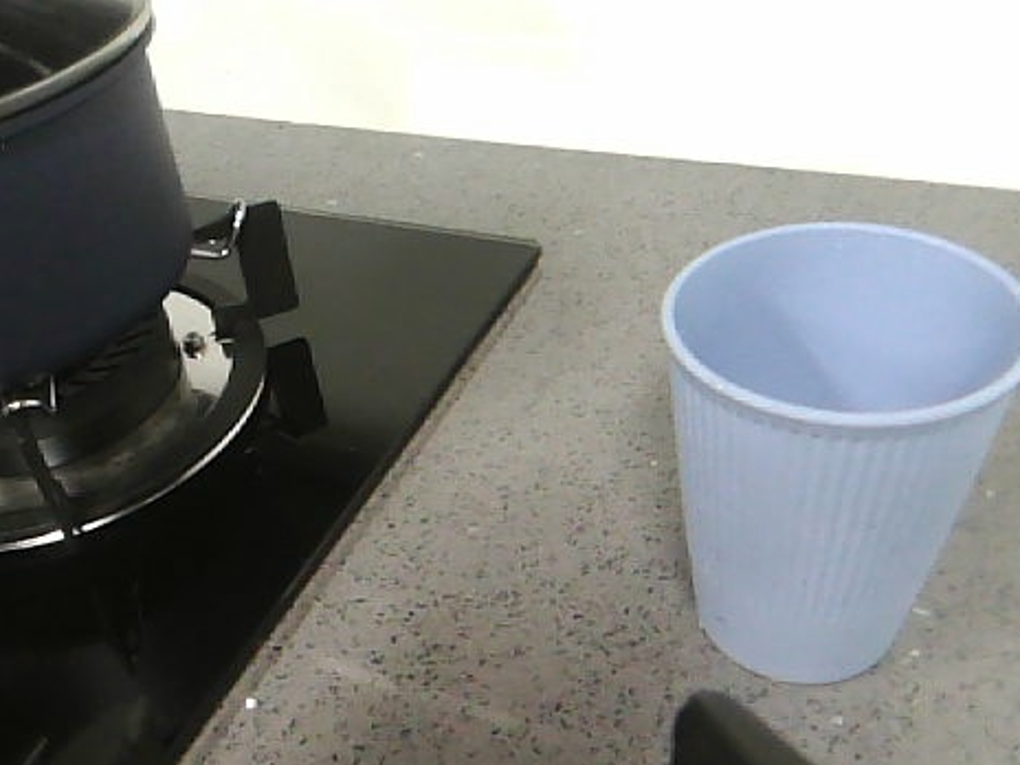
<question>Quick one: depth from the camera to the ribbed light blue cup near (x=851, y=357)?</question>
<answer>28.8 centimeters</answer>
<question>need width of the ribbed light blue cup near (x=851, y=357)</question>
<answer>7.4 centimeters</answer>
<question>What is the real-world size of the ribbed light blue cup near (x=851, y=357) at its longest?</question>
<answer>11.8 centimeters</answer>
